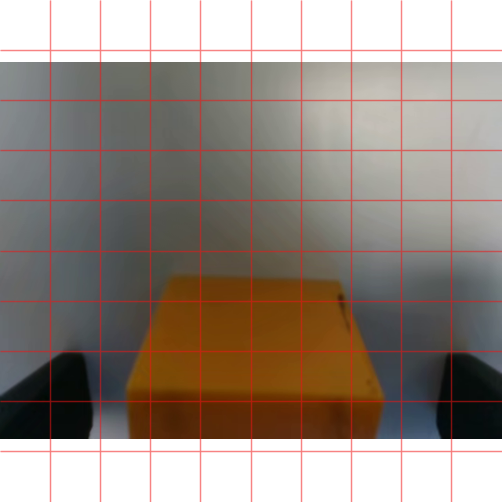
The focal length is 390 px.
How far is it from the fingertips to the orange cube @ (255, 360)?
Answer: 0.028 m
